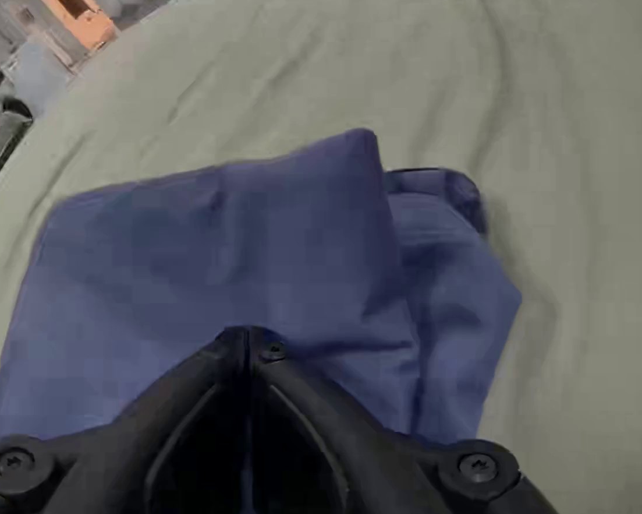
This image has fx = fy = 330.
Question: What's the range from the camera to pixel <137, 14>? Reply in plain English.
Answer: The distance between the lens and pixel <137, 14> is 4176mm.

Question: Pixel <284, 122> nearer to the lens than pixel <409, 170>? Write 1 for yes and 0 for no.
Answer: 0

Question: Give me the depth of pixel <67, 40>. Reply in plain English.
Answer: The camera sees pixel <67, 40> at a depth of 4625mm.

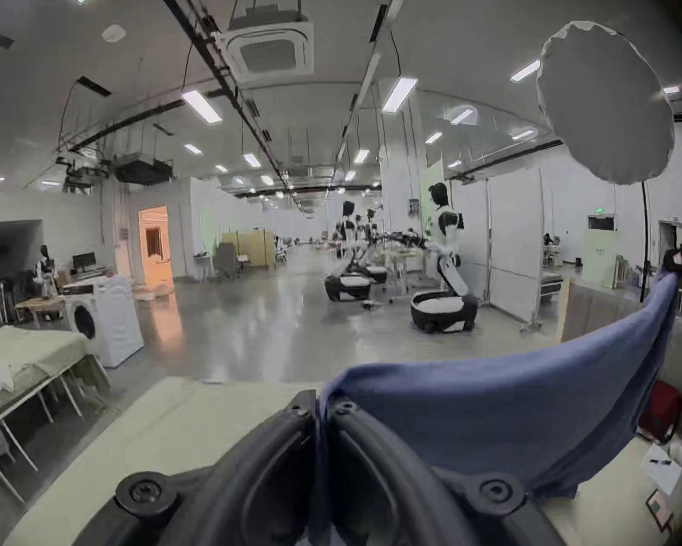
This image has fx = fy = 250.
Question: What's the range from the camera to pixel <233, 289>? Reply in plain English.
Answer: The distance between the lens and pixel <233, 289> is 5014mm.

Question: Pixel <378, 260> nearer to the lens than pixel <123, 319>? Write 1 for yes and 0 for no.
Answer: 0

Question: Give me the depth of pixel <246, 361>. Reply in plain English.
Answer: The camera sees pixel <246, 361> at a depth of 1999mm.

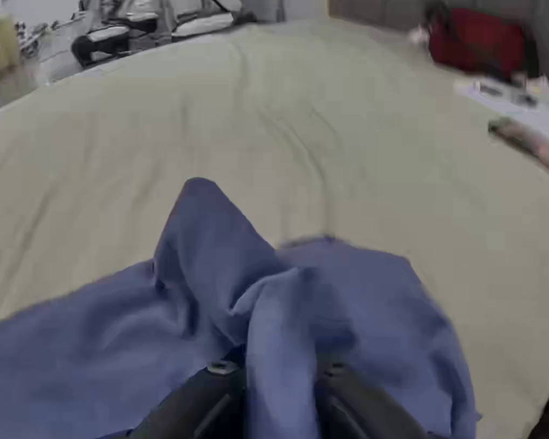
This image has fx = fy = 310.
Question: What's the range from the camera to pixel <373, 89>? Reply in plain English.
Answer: The distance between the lens and pixel <373, 89> is 437mm.

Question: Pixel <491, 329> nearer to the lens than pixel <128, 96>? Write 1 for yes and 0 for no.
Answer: 1

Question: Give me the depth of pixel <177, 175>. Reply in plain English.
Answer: The camera sees pixel <177, 175> at a depth of 291mm.

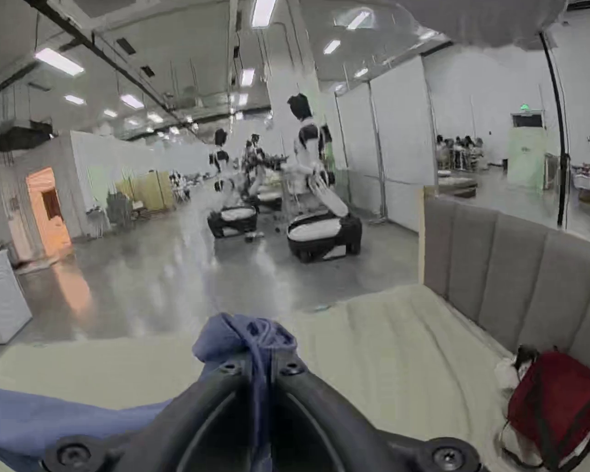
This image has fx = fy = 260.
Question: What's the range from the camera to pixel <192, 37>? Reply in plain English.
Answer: The distance between the lens and pixel <192, 37> is 5365mm.

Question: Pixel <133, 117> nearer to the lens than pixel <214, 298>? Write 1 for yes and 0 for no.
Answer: 0

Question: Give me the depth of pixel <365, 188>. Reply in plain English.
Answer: The camera sees pixel <365, 188> at a depth of 3558mm.

